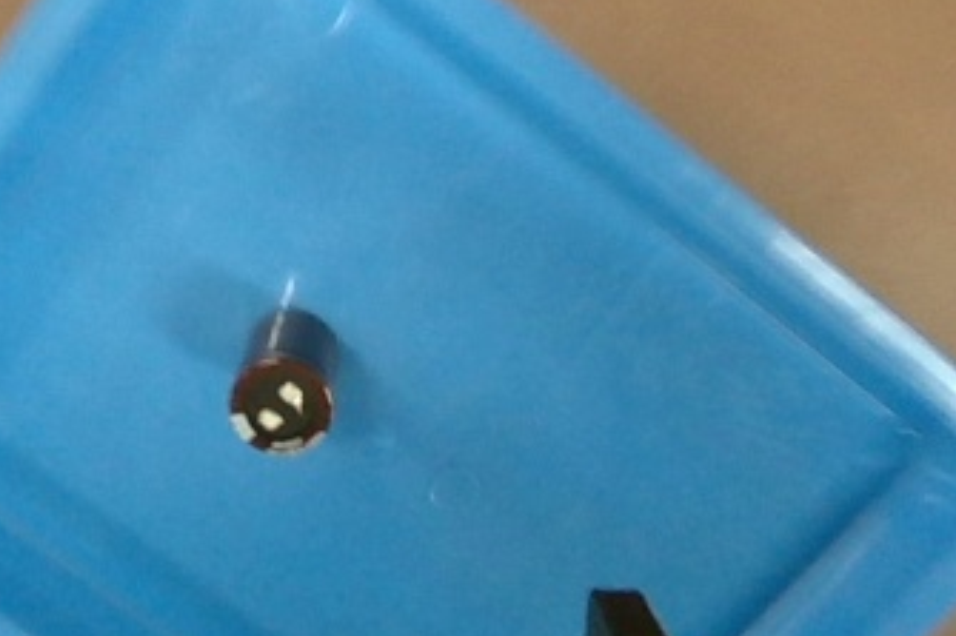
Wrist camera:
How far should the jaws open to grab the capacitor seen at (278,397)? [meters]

Maybe 0.026 meters.

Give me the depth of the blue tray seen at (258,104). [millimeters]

It's roughly 340 millimeters from the lens.

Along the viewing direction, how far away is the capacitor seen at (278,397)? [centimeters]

The capacitor seen at (278,397) sits about 31.4 centimeters away.

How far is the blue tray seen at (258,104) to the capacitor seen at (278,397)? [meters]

About 0.090 meters.

